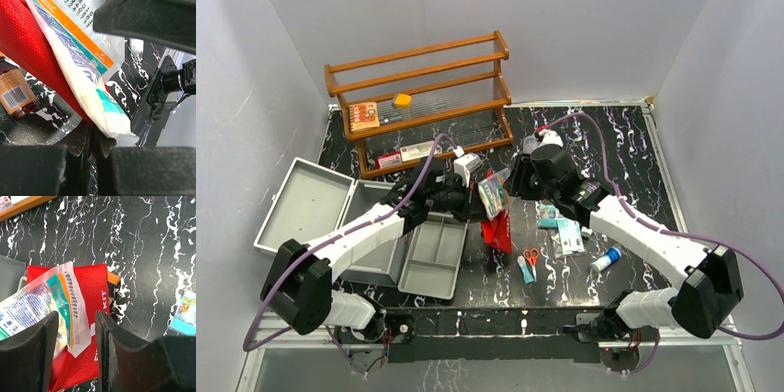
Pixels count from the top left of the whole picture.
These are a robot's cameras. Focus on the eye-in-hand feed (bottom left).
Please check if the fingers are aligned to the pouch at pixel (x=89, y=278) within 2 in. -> Yes
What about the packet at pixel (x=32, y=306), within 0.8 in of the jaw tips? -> No
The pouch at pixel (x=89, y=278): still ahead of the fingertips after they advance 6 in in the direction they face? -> No
